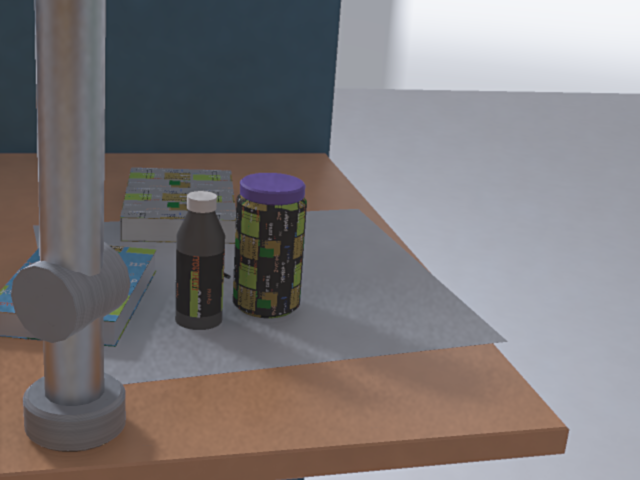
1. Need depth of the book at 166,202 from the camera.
124.6 cm
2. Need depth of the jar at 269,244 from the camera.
97.7 cm
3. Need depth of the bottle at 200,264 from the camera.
95.1 cm
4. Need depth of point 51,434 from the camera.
75.0 cm
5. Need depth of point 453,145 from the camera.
470.2 cm
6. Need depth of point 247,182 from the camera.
98.4 cm
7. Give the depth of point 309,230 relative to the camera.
127.9 cm
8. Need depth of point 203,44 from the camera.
154.0 cm
